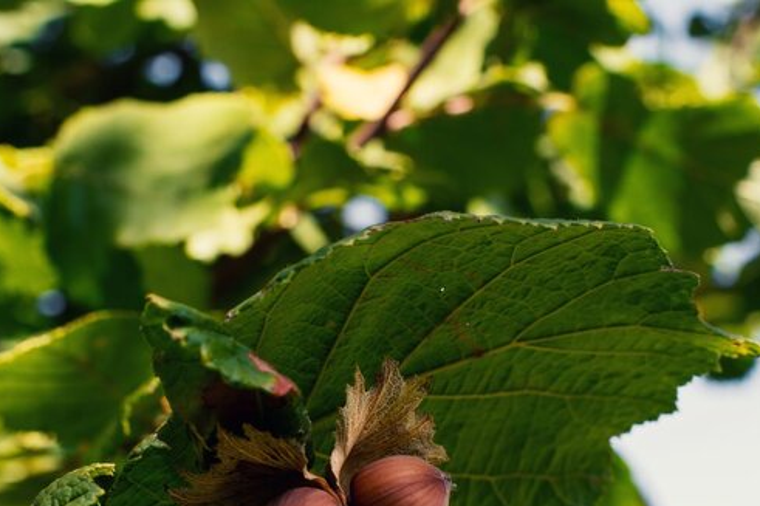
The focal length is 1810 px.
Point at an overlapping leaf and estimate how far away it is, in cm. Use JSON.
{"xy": [499, 355], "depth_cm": 37.2}
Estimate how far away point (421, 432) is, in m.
0.342
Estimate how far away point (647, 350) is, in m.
0.369
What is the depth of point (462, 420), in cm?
38.1
